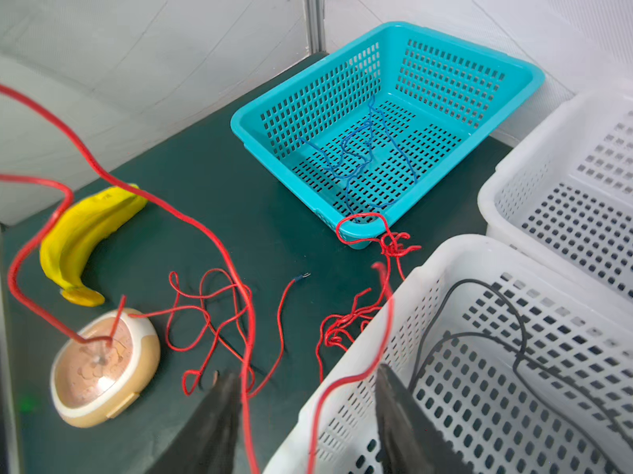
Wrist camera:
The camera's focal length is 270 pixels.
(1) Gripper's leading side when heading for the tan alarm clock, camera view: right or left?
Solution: Left
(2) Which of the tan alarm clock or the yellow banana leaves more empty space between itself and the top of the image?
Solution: The tan alarm clock
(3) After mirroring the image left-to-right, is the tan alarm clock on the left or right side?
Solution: Right
